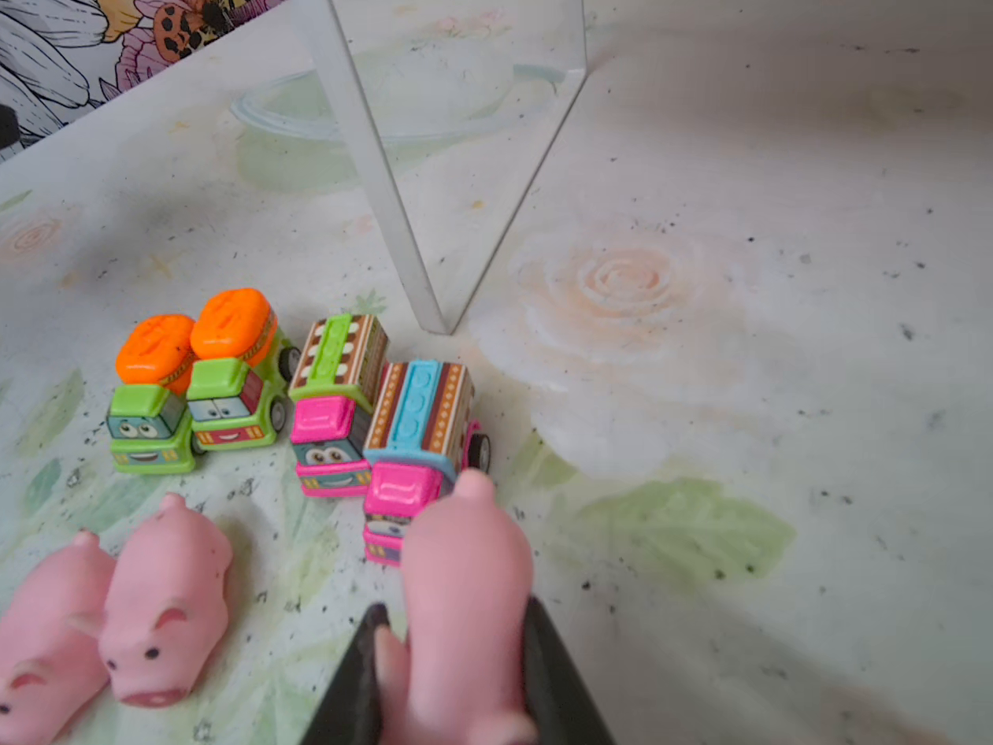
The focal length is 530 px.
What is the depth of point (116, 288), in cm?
28.9
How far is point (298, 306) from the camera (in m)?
0.24
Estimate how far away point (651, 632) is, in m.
0.13
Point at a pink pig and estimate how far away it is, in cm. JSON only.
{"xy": [35, 670], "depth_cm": 13.3}
